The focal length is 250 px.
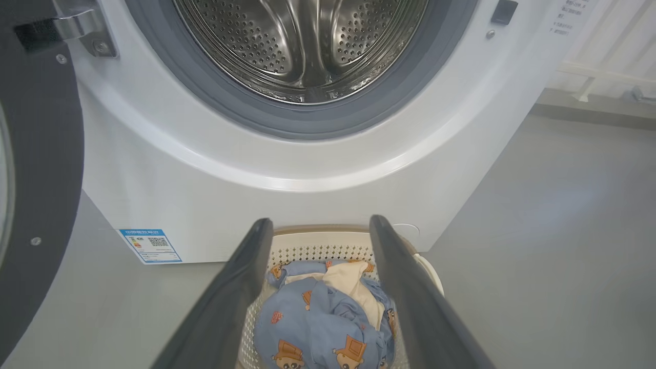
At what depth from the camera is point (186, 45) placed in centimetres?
24.8

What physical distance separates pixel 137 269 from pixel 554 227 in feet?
3.26

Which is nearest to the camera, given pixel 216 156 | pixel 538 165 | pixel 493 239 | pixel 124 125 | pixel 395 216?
pixel 124 125

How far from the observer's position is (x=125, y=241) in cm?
39.6

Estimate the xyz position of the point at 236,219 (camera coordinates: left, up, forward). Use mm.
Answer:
(141, -66, 393)

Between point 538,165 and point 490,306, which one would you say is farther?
point 538,165

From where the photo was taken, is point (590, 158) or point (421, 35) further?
point (590, 158)

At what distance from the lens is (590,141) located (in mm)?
1049

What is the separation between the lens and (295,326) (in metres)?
0.35

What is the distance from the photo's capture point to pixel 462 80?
29.8 cm

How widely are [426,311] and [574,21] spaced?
1.177 ft

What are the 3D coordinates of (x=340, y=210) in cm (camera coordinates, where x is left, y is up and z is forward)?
(-2.4, -5.5, 41.0)

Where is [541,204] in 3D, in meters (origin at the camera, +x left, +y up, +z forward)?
(-0.635, -0.080, 0.714)

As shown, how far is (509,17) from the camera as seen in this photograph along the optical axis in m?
0.25

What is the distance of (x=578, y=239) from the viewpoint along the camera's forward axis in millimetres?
631

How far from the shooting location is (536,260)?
1.871 ft

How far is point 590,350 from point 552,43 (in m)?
0.57

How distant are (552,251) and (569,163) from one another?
0.52 m

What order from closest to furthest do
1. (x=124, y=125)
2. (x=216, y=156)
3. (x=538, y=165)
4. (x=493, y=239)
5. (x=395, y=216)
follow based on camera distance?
(x=124, y=125)
(x=216, y=156)
(x=395, y=216)
(x=493, y=239)
(x=538, y=165)

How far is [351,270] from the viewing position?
442 millimetres

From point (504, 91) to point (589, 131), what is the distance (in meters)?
1.33

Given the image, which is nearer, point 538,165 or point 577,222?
point 577,222

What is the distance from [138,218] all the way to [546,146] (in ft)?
4.31
